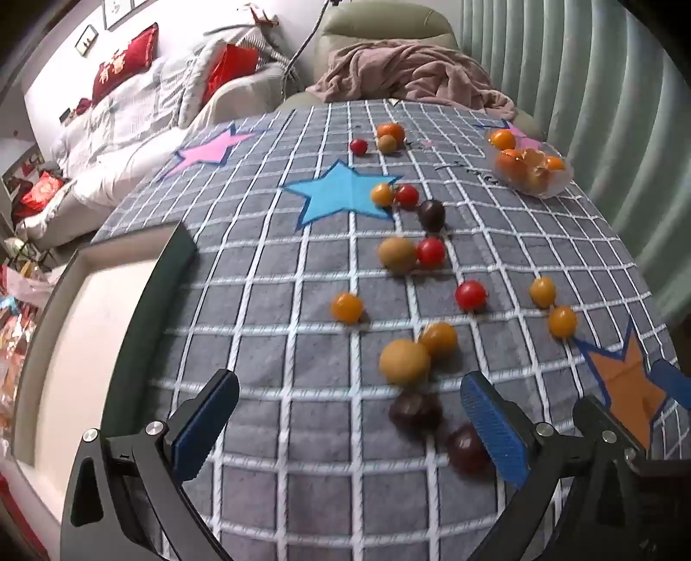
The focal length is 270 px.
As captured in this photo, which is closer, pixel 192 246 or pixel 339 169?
pixel 192 246

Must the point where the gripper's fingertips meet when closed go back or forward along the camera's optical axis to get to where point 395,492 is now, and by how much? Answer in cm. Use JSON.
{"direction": "back", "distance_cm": 2.4}

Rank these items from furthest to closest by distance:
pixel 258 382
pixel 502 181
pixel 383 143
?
pixel 383 143 > pixel 502 181 > pixel 258 382

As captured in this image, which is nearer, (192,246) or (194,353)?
(194,353)

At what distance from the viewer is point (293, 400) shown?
13.9 cm

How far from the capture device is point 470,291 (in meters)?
0.158

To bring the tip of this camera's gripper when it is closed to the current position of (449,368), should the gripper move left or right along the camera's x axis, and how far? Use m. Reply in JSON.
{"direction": "right", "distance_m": 0.060}

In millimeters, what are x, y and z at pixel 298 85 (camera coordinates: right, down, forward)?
(-282, -1181, 1137)

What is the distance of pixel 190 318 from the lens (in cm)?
17.5

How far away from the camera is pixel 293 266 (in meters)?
0.199

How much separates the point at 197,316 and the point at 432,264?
17.7 cm

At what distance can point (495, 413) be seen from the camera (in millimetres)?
75

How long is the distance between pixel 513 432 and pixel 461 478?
70mm

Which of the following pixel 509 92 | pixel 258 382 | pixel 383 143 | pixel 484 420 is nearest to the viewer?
pixel 484 420

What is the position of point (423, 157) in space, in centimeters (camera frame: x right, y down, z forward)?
(9.6, -17.7, 30.0)

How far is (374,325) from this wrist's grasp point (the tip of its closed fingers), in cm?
4.2

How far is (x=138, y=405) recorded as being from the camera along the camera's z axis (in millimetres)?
130

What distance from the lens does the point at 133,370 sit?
0.131 m

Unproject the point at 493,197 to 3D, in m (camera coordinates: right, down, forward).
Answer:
(0.159, -0.106, 0.247)

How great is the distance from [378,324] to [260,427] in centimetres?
9.5

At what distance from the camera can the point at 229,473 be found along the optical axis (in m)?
0.113

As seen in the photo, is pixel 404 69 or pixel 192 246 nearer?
pixel 192 246

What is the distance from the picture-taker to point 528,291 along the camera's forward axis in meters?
0.172

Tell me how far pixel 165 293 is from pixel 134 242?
0.100 meters

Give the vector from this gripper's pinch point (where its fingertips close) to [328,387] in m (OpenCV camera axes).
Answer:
(-0.011, 0.017, 0.013)

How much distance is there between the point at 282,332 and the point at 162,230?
163 mm

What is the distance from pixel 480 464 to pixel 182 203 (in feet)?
1.268
